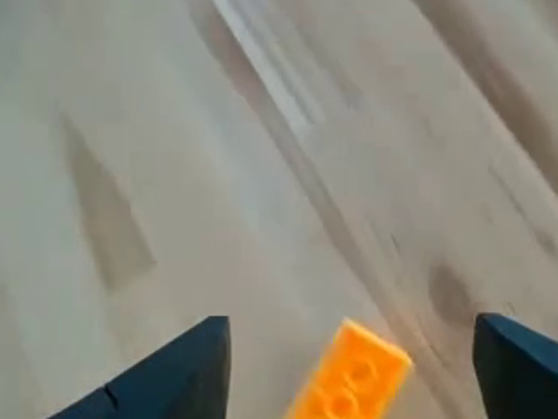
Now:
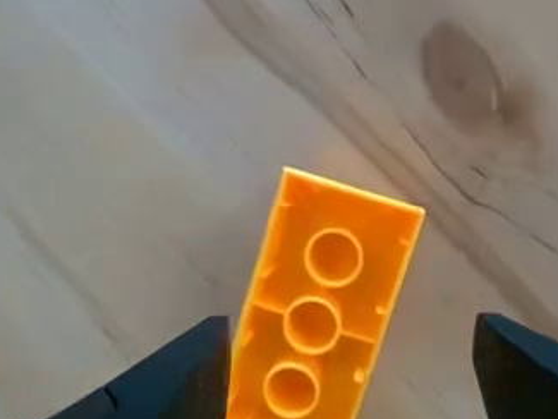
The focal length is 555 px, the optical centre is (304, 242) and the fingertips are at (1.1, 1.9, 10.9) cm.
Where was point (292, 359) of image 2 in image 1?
out of view
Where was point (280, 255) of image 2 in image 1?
[335, 364]
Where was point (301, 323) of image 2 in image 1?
[337, 403]
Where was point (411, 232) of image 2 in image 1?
[402, 371]
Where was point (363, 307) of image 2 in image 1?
[369, 406]
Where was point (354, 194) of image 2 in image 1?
[377, 343]
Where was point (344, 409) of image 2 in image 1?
out of view
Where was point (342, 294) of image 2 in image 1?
[361, 397]
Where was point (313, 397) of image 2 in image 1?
out of view
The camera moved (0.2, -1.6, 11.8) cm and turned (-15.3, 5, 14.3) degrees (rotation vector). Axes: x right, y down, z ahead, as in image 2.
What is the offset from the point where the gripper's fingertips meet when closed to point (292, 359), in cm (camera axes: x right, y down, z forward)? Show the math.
Match in image 1: out of view, so can't triangulate
Depth ≈ 12.3 cm
Right of the camera = (x − centre x) × depth ÷ focal length = (292 − 304) × 12.3 ÷ 555 = -0.3 cm
Down from the camera = (y − centre y) × depth ÷ focal length = (359 − 242) × 12.3 ÷ 555 = 2.6 cm
From the fingertips = (right, down, depth) − fingertips = (-0.3, 2.6, 12.3) − (1.1, 1.9, 10.9) = (-1.4, 0.7, 1.4) cm
If I closed now, would that point be between the fingertips? maybe
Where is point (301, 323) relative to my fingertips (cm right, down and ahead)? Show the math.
Match in image 1: (337, 403)
Lens distortion: small
With the camera's turn undone = (337, 403) rotated by (15.3, -5, -14.3) degrees = (308, 245)
Parallax in y = 245 − 323 = -78 px
Pixels from centre = 245 − 242 = 3 px
Depth = (focal length × move down − pixels from centre × move ahead) ÷ parallax = (555 × (-1.6) − 3 × 11.8) ÷ (-78) = (-888 − 35.4) ÷ (-78) = -923.4 ÷ (-78) = 11.8 cm
Right of the camera = (x − centre x) × depth ÷ focal length = (301 − 304) × 11.8 ÷ 555 = -0.1 cm
Down from the camera = (y − centre y) × depth ÷ focal length = (323 − 242) × 11.8 ÷ 555 = 1.7 cm
From the fingertips = (right, down, depth) − fingertips = (-0.1, 1.7, 11.8) − (1.1, 1.9, 10.9) = (-1.2, -0.2, 0.9) cm
If I closed now, would that point be between the fingertips? maybe
